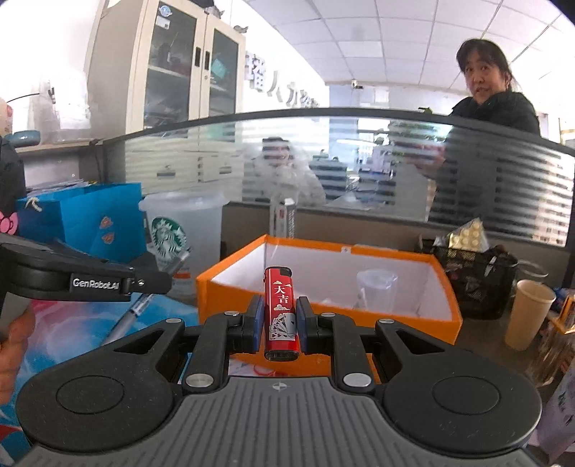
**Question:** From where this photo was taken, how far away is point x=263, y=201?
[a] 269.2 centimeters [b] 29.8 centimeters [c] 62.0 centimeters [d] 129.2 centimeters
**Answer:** c

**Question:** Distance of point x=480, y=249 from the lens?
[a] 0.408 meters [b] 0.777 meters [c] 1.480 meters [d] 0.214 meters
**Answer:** a

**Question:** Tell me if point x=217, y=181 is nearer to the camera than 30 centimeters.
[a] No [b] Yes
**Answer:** a

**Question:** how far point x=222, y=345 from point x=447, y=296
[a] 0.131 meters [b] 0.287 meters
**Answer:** b

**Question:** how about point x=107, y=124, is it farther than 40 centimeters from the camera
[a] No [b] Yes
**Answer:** b

